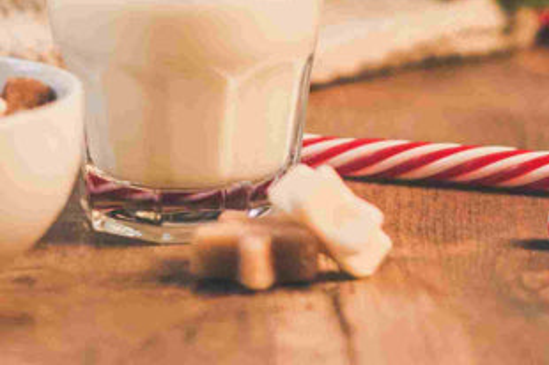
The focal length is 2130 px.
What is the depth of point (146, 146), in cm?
59.9
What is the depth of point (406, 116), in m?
0.73
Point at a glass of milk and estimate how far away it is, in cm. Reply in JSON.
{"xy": [188, 46], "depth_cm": 58.8}
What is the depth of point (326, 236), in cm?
56.9
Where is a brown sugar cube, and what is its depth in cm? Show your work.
Location: (254, 252)
Endpoints: (192, 248), (317, 254)
Size in pixels = sqrt((317 - 192)^2 + (254 - 248)^2) = 125 px
Actual size: about 3.4 cm
Distance = focal length * actual size / size in pixels = 2130 * 3.4 / 125 = 57.9 cm
